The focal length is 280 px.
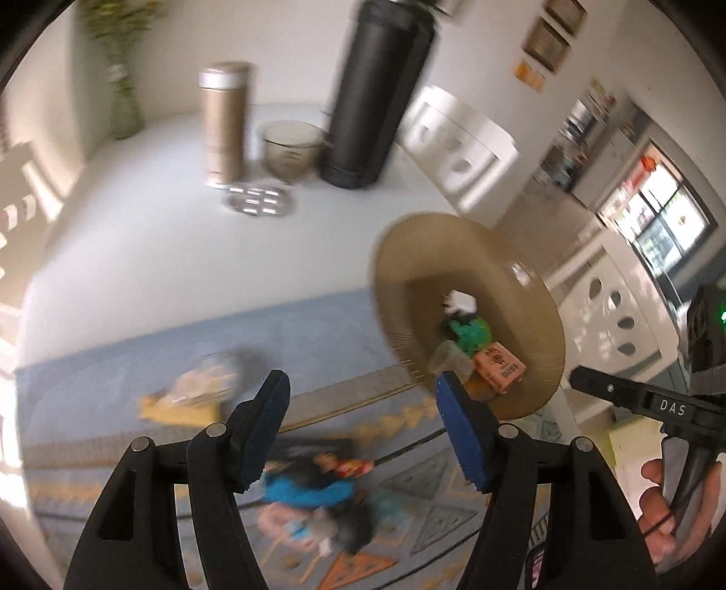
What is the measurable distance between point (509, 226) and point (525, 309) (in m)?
2.275

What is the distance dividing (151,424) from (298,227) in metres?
0.303

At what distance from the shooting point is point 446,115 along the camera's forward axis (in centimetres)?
57.9

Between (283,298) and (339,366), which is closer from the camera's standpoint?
(339,366)

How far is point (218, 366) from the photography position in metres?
0.238

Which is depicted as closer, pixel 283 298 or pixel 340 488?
pixel 340 488

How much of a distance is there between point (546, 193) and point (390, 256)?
4.317 metres

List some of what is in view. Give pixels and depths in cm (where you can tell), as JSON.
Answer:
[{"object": "patterned mat", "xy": [408, 481], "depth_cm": 22.7}, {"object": "ribbed amber glass bowl", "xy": [399, 253]}]

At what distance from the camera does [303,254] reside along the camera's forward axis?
344 millimetres

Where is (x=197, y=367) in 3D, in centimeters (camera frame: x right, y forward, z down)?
(-15.7, 23.2, 6.2)

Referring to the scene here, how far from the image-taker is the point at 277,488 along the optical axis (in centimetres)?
18.8

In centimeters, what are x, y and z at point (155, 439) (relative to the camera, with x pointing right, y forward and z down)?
(-18.8, 18.3, 12.5)

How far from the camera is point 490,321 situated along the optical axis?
14.08 inches

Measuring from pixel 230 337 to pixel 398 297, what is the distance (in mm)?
193

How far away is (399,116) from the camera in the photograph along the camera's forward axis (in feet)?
1.062

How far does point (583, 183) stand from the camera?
3313 mm

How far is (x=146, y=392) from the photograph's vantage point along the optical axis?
0.202 metres
